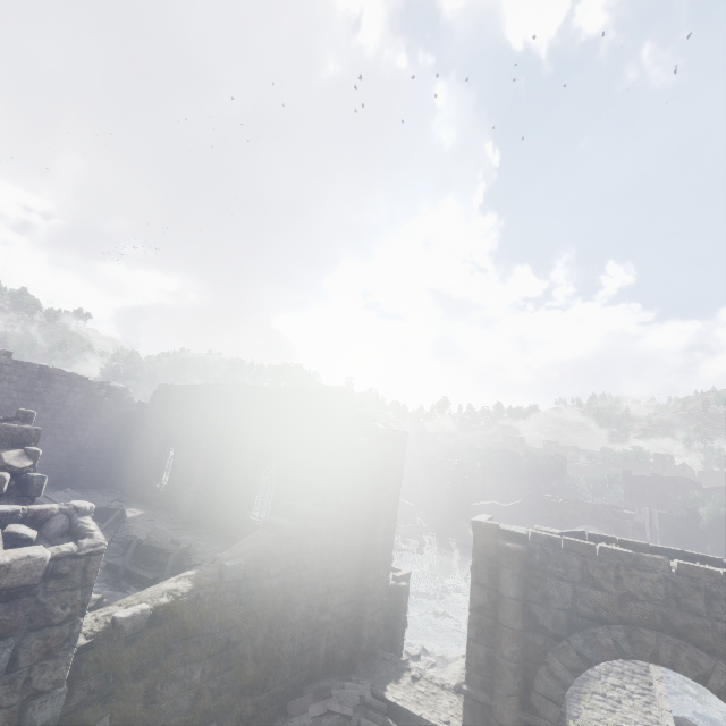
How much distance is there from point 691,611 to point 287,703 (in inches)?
365

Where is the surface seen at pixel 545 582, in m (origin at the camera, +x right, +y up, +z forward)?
(4.30, -5.19, 8.58)

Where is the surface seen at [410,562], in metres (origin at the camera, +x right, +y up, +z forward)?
(4.38, -18.51, 33.75)

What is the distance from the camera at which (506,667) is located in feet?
27.1

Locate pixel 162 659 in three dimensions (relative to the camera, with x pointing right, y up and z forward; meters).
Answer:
(-3.70, -5.48, 6.71)

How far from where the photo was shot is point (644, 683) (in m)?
15.3

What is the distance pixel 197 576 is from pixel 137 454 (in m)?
18.1

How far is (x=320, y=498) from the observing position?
409 inches

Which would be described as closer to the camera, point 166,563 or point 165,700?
point 165,700

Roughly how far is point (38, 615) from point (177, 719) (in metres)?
3.81

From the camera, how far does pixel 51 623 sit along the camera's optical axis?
5.06 m

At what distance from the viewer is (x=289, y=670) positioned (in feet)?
30.4

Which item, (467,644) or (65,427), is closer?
(467,644)

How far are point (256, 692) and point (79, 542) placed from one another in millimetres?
6013

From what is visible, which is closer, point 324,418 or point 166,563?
point 166,563

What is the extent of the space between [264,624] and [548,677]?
21.3 ft

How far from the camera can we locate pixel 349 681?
407 inches

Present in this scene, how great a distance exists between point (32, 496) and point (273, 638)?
6161 millimetres

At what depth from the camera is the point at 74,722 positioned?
549cm

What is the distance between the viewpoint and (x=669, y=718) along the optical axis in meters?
13.3

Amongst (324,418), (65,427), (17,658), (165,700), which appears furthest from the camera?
(65,427)

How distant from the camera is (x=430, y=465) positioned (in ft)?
172

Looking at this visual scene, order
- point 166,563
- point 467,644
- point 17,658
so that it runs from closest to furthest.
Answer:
point 17,658, point 467,644, point 166,563
